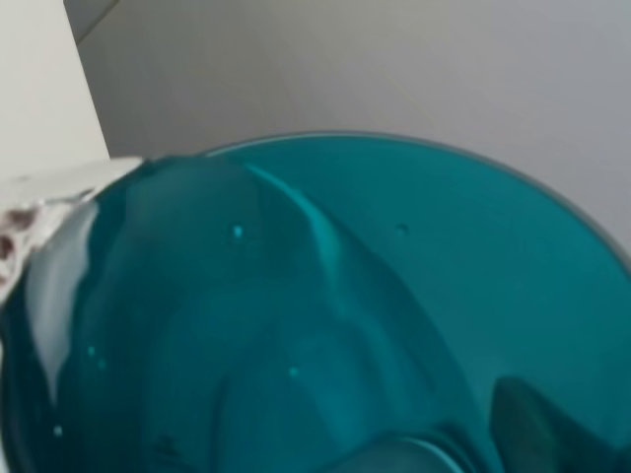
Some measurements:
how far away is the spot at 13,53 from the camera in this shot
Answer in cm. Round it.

24cm

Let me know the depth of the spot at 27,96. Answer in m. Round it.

0.24m

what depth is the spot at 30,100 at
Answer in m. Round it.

0.24m

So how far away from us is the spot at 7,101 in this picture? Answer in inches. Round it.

9in

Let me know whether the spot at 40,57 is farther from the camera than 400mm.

no

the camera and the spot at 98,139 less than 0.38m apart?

yes

